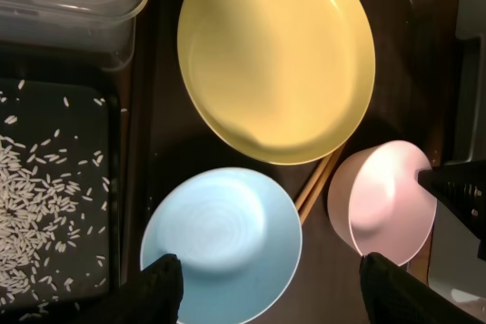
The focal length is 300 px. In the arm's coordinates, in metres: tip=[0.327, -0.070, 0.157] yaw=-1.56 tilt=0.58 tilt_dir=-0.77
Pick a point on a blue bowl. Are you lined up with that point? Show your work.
Blue bowl: pixel (222, 241)
Where the gripper would land: (185, 195)
Error right in the picture ≈ 0.031 m
Error up in the picture ≈ -0.043 m
Picture right, in the arm's axes = (cos(yaw), sin(yaw)) = (cos(-1.56), sin(-1.56)) = (0.011, -1.000)
Picture up, in the arm's axes = (-sin(yaw), cos(yaw)) = (1.000, 0.011)
Move = error right × picture right + error up × picture up = 0.031 × (0.011, -1.000) + (-0.043) × (1.000, 0.011) = (-0.043, -0.031) m
New position = tip + move = (0.327, -0.070) + (-0.043, -0.031) = (0.284, -0.101) m
Distance to move = √((-0.043)² + (-0.031)²) = 0.053 m
Lined up (within 0.02 m)? 0.053 ≥ 0.02, so no
